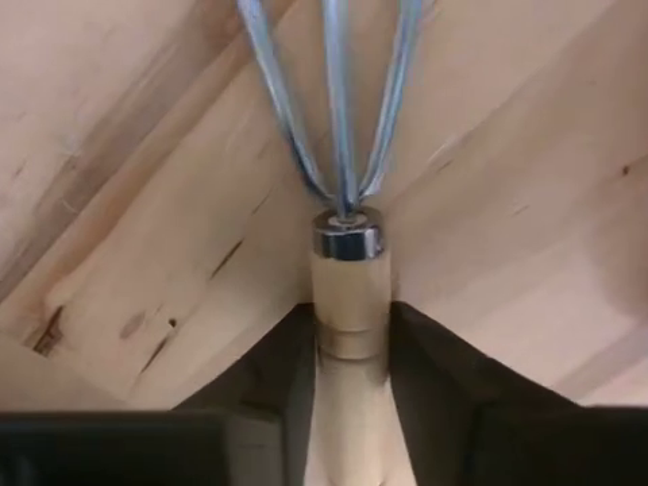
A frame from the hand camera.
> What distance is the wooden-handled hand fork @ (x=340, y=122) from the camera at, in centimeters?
8.5cm
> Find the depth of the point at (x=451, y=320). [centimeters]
11.3cm
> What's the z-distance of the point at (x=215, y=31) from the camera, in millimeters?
78mm
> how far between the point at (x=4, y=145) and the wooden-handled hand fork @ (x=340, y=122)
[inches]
2.5in
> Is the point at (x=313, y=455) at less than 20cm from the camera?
yes
